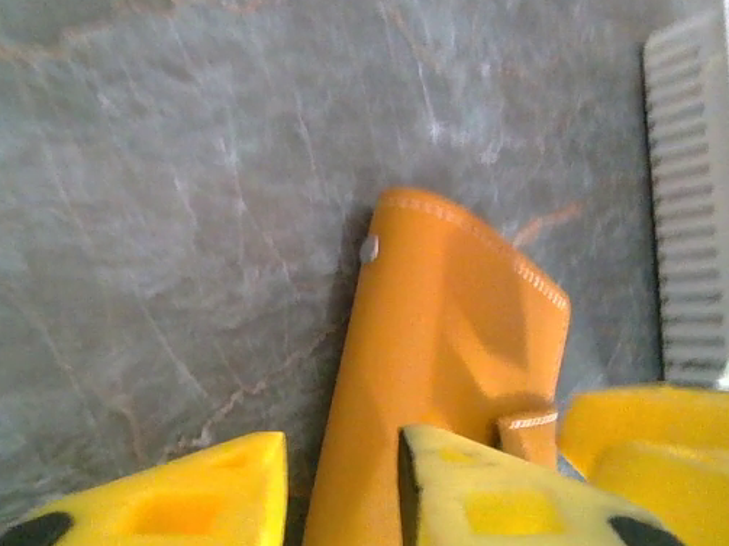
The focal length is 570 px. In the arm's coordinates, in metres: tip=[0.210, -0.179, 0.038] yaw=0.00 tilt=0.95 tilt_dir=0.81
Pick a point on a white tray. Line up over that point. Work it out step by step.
White tray: at (696, 217)
Spot straight below the gripper: (240, 437)
Offset right in the image ≈ 0.222 m
Offset up in the image ≈ 0.074 m
Image right, in the arm's axes = (cos(yaw), sin(yaw)) = (cos(0.00), sin(0.00)) = (1.000, 0.000)
Image up, in the arm's axes = (-sin(yaw), cos(yaw)) = (0.000, 1.000)
Move = offset right × image right + offset up × image up = 0.222 × (1.000, 0.000) + 0.074 × (0.000, 1.000) = (0.222, 0.074) m
Goal = tip + move = (0.210, -0.179) + (0.222, 0.074) = (0.432, -0.105) m
Distance to move = √(0.222² + 0.074²) = 0.234 m
Lined up already (within 0.02 m)? 0.234 ≥ 0.02, so no
